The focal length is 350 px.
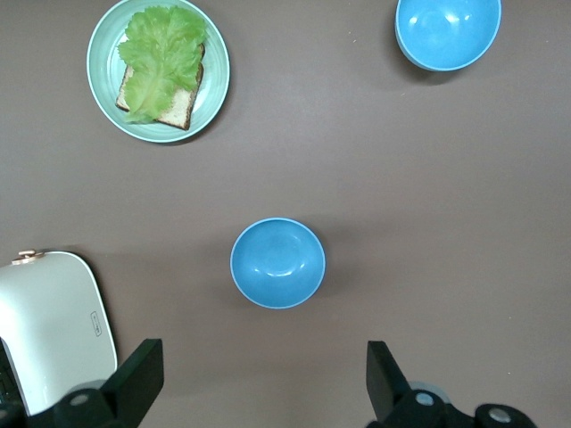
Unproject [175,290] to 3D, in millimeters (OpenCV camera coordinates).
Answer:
(-181, 116, 552)

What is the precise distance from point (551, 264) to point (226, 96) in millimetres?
567

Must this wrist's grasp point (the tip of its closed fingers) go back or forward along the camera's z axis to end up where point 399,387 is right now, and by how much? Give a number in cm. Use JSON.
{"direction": "back", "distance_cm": 5.0}

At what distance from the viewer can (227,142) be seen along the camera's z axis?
1.693 feet

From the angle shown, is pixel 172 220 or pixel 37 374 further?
pixel 172 220

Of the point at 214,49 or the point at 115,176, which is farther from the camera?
the point at 115,176

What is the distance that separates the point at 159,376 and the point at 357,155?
434 millimetres

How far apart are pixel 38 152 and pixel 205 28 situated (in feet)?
1.031

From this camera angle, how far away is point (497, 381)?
22.54 inches

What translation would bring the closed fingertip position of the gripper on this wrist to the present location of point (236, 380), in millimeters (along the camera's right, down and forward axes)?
(-76, 210, 412)

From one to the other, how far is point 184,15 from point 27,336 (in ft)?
1.483

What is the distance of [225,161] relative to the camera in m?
0.521

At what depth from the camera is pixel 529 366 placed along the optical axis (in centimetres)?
56.8

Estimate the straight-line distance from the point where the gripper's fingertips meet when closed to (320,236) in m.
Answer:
0.380

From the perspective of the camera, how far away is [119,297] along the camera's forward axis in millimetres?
555

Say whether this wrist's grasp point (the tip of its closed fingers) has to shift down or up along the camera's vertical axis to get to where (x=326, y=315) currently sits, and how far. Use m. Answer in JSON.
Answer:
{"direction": "down", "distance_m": 0.095}

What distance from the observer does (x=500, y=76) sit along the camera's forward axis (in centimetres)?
49.9

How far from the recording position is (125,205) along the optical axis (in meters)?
0.532

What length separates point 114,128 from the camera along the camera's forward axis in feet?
1.686

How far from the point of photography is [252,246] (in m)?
0.514

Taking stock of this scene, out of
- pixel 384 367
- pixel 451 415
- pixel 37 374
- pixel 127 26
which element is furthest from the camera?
pixel 127 26

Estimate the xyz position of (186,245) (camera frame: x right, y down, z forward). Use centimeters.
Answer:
(-16.0, 4.3, 54.1)

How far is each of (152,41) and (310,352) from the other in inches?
20.59

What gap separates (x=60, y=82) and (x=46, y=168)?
130 mm

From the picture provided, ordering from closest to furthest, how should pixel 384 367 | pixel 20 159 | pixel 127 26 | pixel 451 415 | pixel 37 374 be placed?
pixel 451 415, pixel 384 367, pixel 37 374, pixel 127 26, pixel 20 159

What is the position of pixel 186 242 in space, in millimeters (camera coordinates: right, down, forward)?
(-160, 39, 540)

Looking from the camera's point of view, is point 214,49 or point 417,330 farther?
point 417,330
